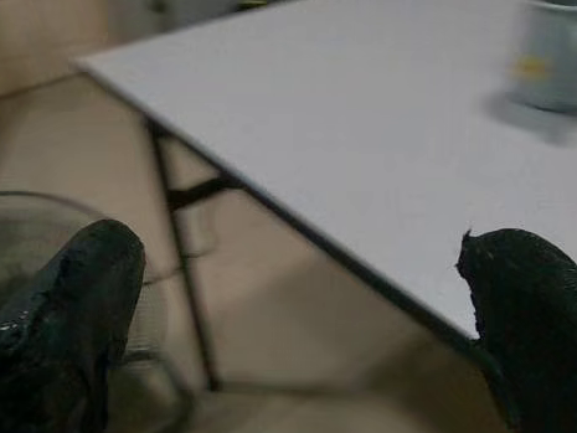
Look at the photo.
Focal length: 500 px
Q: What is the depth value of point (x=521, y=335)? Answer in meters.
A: Approximately 0.080 m.
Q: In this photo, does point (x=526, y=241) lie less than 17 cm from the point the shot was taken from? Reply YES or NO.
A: YES
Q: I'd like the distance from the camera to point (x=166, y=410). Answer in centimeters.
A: Looks like 94.7 cm.
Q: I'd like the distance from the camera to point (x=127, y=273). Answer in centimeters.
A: I'd estimate 9.0 cm.
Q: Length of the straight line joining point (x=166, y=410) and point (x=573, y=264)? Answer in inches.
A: approx 38.5 in
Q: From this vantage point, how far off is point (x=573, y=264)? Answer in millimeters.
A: I'd say 79 mm.
